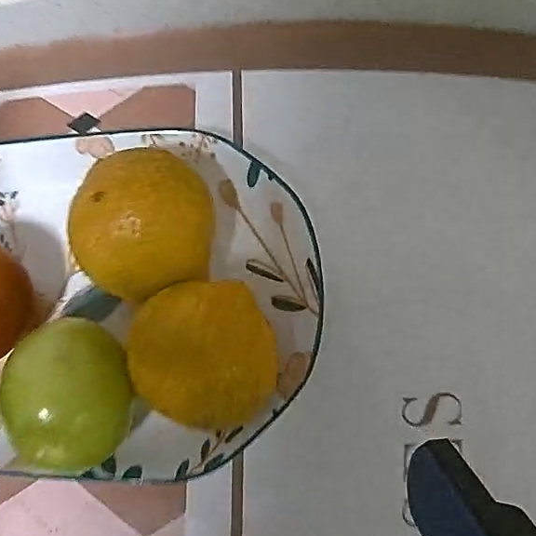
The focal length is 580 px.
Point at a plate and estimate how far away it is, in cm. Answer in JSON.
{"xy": [7, 191], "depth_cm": 28.2}
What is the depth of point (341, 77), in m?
0.29
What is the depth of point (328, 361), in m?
0.25
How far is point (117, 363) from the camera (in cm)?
21.2
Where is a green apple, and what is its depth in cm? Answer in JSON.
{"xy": [64, 384], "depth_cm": 20.0}
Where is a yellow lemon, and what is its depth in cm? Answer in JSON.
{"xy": [142, 212], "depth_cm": 21.3}
